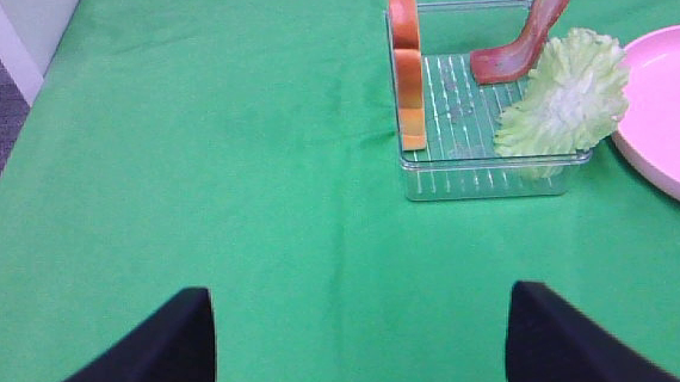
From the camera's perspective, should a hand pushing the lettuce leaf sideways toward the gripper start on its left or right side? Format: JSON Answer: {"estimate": "right"}
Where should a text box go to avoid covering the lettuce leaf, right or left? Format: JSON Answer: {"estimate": "left"}
